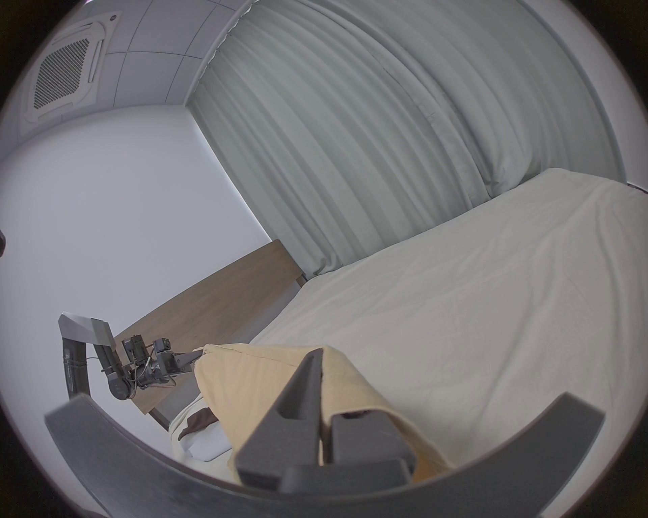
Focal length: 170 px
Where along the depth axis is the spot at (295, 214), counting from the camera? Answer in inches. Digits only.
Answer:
53.7
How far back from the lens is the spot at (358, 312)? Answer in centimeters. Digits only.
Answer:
62.6
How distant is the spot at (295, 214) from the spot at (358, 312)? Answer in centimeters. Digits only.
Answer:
98.8
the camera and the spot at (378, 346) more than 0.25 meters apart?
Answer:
yes
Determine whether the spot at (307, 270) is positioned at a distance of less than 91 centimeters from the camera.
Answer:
no
